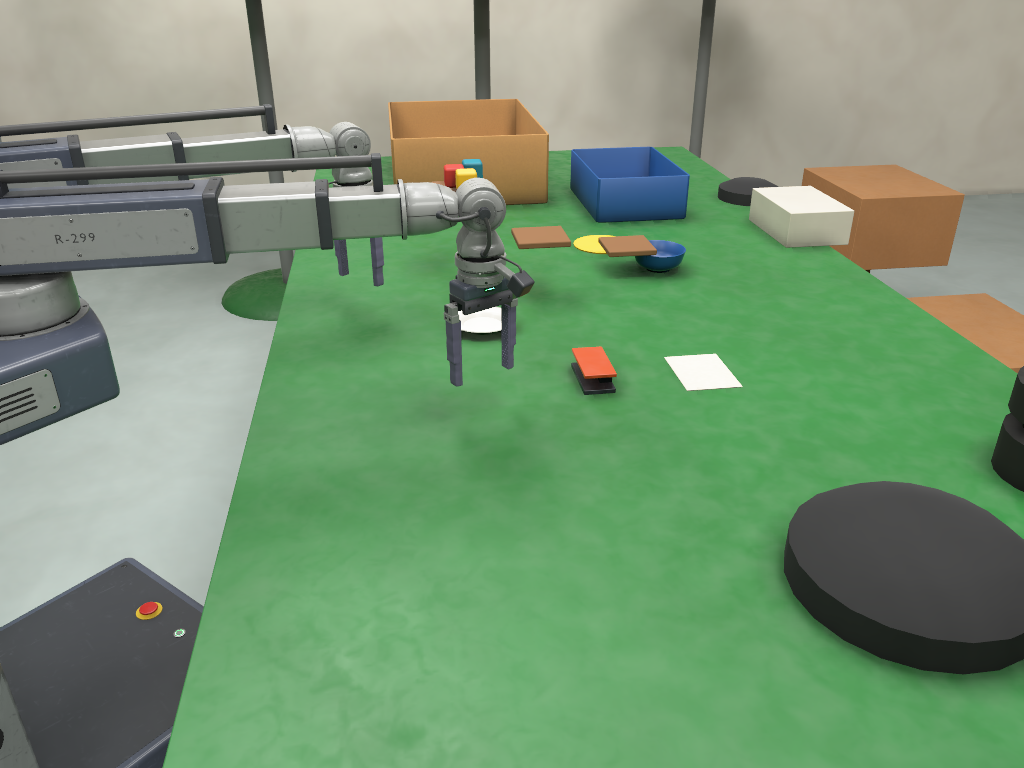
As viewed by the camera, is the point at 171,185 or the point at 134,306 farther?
the point at 134,306

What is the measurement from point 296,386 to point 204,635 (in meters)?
0.539

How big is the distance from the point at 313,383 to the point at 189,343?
2.212 metres

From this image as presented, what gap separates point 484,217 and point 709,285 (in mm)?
768

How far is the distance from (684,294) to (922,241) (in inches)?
69.92

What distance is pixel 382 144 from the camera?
4.597 metres

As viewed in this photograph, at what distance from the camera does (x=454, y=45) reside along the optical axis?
174.00 inches

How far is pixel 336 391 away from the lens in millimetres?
1321

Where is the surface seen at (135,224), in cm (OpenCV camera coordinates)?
(-44.4, -18.8, 100.8)

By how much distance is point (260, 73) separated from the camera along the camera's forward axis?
3339 mm

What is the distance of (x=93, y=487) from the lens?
8.077ft

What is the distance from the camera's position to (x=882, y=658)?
32.61 inches

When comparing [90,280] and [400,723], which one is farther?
[90,280]

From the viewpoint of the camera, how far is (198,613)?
1629 millimetres

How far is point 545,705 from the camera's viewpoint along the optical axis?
77.9 centimetres

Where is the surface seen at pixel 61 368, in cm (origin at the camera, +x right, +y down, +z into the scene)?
(-52.6, -1.8, 99.7)

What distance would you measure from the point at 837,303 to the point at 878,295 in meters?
0.102

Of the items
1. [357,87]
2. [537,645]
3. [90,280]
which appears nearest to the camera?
[537,645]

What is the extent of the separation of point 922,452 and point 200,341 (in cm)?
283.8

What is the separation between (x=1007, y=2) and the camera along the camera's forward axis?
4.719 m

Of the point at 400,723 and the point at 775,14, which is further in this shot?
the point at 775,14

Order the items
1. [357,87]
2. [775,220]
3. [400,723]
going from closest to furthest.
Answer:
1. [400,723]
2. [775,220]
3. [357,87]

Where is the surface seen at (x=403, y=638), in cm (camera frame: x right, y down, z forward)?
(-10.9, 25.5, 85.4)
